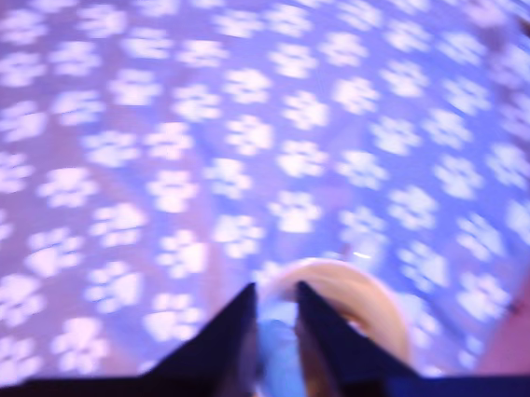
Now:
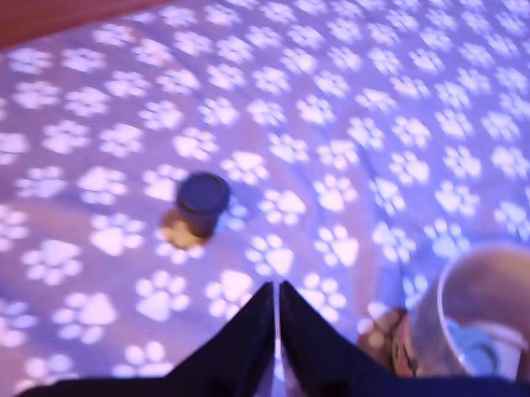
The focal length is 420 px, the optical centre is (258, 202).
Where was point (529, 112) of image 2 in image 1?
[377, 19]
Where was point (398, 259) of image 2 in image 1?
[243, 254]
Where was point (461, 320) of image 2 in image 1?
hidden
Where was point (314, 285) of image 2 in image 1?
[164, 306]
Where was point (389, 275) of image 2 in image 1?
[236, 273]
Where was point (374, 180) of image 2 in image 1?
[213, 162]
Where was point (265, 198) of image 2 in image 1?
[97, 220]
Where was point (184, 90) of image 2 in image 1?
out of view
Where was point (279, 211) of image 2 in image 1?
[115, 230]
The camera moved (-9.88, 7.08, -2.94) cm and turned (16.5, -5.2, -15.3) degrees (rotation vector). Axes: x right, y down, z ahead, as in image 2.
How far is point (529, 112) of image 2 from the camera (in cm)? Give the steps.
Match in image 1: (377, 19)
Lens distortion: small
Corrected for the turn = (377, 19) rotated by (-16.5, 5.2, 15.3) degrees = (437, 186)
Disparity in x = 437 - 529 = -92 px
Pixels from centre = 437 - 258 = 179 px
Depth = (focal length * move right - pixels from centre * move ahead) / disparity = (420 * (-9.88) - 179 * (-2.94)) / (-92) = (-4149.6 - (-526.26)) / (-92) = -3623.34 / (-92) = 39.4 cm
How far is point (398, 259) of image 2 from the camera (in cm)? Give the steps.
Match in image 1: (243, 254)
Lens distortion: small
Corrected for the turn = (243, 254) rotated by (-16.5, 5.2, 15.3) degrees = (250, 382)
Disparity in x = 250 - 398 = -148 px
Pixels from centre = 250 - 258 = -8 px
Depth = (focal length * move right - pixels from centre * move ahead) / disparity = (420 * (-9.88) - (-8) * (-2.94)) / (-148) = (-4149.6 - 23.52) / (-148) = -4173.12 / (-148) = 28.2 cm
